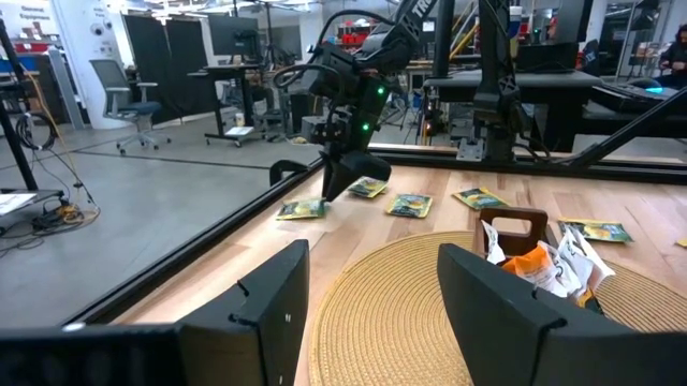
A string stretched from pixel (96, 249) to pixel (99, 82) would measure 2.8 metres.
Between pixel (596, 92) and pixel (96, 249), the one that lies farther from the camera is pixel (96, 249).
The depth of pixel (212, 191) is 2.5 metres.
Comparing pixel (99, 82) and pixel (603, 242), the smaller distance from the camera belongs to pixel (603, 242).
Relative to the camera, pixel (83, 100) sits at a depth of 3.8 metres.
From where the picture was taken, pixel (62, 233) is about 2.1 metres away.
